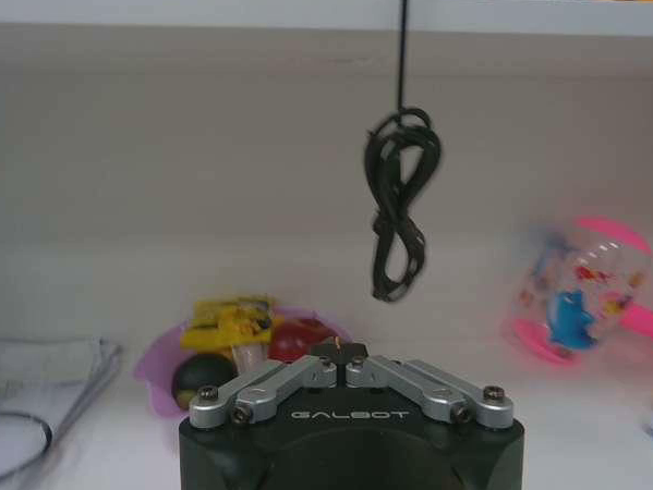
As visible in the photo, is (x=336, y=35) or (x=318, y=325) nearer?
(x=336, y=35)

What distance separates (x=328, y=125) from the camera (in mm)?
475

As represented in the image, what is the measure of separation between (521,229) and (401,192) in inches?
14.31

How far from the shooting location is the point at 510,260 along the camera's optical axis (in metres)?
0.549

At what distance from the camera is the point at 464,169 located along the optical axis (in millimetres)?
508

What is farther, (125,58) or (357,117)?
(357,117)

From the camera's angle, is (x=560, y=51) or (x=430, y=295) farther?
(x=430, y=295)

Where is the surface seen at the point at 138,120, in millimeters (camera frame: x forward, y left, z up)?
(451, 200, 133)

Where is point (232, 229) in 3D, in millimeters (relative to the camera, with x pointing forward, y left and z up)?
(497, 110, 18)

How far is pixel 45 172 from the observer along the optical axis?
17.92 inches

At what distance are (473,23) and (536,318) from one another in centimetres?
38.3

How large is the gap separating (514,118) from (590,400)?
0.318m

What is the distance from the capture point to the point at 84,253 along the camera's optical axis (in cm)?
48.5

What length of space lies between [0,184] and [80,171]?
87 millimetres

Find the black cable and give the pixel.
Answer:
(398, 206)

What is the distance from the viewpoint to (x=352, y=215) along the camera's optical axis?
1.668 feet

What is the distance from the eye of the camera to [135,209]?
0.478 m

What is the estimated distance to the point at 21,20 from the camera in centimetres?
21.7
